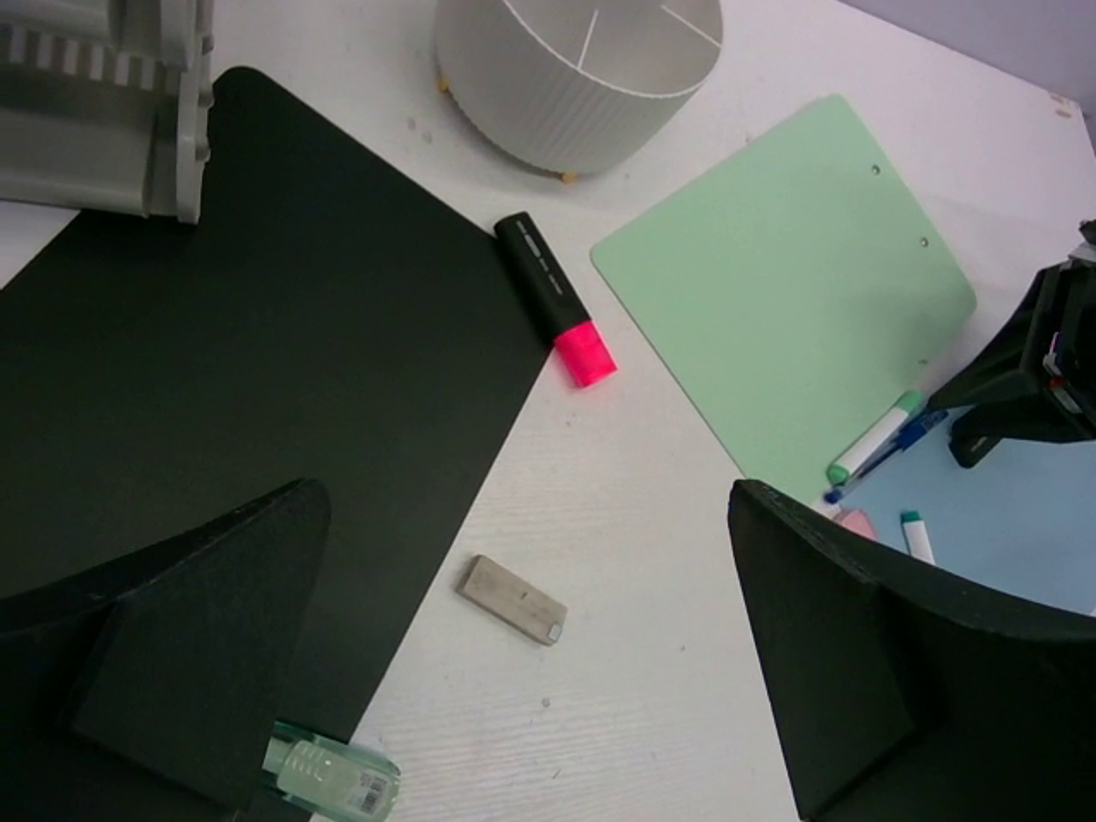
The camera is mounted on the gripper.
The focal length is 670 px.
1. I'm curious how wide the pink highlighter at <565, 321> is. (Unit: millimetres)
25
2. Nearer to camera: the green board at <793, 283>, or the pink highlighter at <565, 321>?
pink highlighter
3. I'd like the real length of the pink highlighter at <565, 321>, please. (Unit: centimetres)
10.3
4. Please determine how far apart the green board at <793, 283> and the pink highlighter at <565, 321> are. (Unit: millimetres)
201
